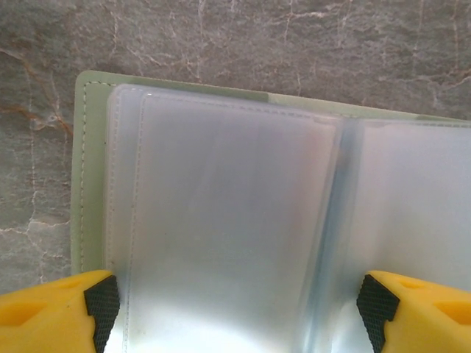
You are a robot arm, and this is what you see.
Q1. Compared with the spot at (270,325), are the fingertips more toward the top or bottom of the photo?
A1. The fingertips are nearer the top of the photo than the spot at (270,325).

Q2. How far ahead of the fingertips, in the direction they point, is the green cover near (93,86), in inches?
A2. Close to 1.0 inches.

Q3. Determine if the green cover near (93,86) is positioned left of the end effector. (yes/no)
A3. yes

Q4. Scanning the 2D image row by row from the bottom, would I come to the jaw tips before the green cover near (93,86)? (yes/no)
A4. Yes.

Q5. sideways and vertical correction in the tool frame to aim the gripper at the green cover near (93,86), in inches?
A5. The gripper should go 1.8 inches left and 2.3 inches up.

